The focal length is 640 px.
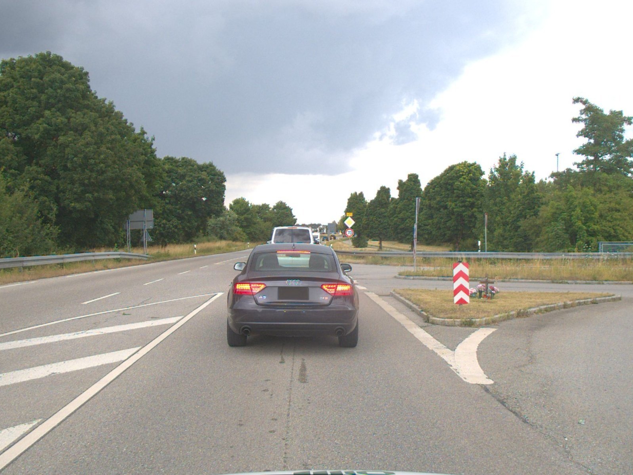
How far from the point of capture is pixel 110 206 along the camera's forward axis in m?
39.6

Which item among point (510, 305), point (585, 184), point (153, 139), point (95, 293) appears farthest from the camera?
point (153, 139)

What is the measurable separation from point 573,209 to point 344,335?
3245 cm

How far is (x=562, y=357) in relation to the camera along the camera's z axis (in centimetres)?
833

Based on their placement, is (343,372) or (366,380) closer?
(366,380)

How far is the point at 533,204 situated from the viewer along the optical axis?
47964mm

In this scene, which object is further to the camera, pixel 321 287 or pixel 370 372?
pixel 321 287

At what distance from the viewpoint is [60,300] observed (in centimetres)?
1512

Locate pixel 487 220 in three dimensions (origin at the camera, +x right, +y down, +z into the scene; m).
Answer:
(15.14, -1.46, 56.72)

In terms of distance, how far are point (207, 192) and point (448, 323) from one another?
61097 mm

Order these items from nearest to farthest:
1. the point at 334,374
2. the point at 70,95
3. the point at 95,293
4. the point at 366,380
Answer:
the point at 366,380
the point at 334,374
the point at 95,293
the point at 70,95

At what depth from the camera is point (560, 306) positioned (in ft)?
46.6

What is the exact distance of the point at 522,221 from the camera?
141 ft

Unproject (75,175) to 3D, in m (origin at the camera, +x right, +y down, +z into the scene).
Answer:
(-13.57, -3.35, 35.86)

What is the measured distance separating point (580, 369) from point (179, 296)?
11185mm

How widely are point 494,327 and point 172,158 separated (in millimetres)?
65171

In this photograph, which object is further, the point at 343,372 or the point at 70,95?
the point at 70,95

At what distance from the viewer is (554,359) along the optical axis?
8182mm

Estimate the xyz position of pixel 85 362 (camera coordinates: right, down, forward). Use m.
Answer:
(-2.78, 1.44, 7.66)

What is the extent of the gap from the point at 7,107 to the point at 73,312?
30.5 metres

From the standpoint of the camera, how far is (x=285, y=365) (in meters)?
7.62

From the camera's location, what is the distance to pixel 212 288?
19.1 m

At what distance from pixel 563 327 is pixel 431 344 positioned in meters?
3.14
